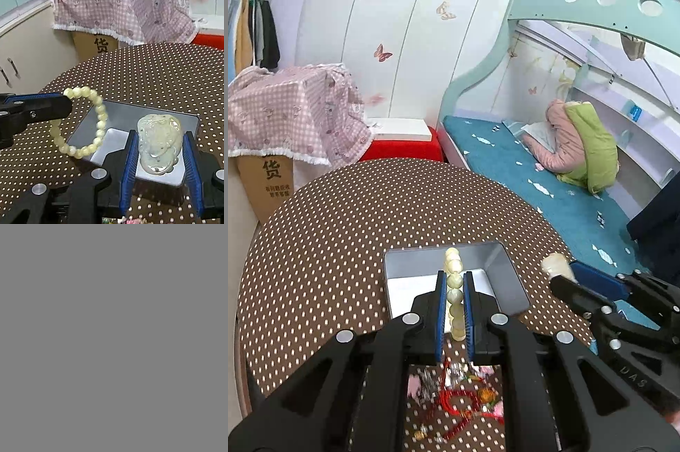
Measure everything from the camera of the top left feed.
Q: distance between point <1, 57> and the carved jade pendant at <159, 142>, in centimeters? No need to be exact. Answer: about 99 centimeters
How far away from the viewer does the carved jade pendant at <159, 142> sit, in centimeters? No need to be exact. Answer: about 12 centimeters
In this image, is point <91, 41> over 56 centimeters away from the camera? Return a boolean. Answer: true
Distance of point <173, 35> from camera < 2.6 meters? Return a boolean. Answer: true
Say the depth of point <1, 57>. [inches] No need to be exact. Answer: about 34 inches
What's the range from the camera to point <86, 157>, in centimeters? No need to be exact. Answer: about 22 centimeters
